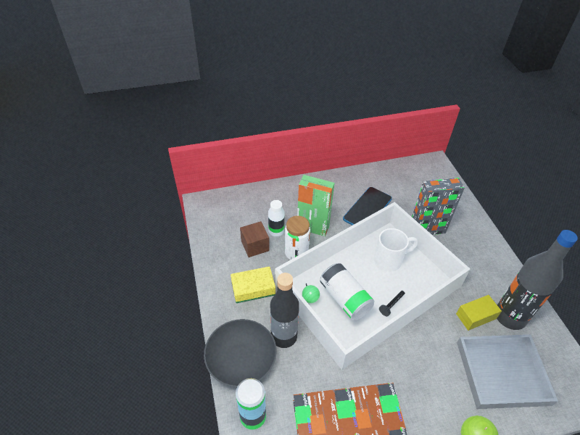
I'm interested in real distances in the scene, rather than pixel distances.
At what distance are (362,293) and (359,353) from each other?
0.130 meters

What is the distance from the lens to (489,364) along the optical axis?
3.455ft

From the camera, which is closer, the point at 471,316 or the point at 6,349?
the point at 471,316

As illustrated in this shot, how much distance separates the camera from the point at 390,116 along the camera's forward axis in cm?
137.6

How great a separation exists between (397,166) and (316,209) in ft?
1.280

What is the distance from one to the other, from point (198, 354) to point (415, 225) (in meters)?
1.136

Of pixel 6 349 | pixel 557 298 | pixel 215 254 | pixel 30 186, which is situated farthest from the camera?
pixel 30 186

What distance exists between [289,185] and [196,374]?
0.940 m

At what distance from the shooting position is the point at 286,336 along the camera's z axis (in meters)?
1.030

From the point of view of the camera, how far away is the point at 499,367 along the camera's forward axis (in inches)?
41.26

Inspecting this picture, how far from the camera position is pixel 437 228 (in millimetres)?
1276

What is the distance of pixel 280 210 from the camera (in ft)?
4.000

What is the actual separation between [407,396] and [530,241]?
1.672 meters

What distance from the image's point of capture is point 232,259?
1229 millimetres

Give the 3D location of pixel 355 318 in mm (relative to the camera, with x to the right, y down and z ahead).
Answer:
(145, 223, 1057)

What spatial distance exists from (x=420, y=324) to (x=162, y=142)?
2107mm

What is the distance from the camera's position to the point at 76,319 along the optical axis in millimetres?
2045

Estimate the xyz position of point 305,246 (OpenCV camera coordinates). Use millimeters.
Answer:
(39, 73, 1190)

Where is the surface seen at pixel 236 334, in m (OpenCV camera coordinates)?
(-0.120, 0.264, 1.080)

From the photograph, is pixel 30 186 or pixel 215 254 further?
pixel 30 186

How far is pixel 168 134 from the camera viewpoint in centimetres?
285.6

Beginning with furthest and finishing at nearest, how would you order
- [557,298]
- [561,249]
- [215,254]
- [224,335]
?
1. [557,298]
2. [215,254]
3. [224,335]
4. [561,249]
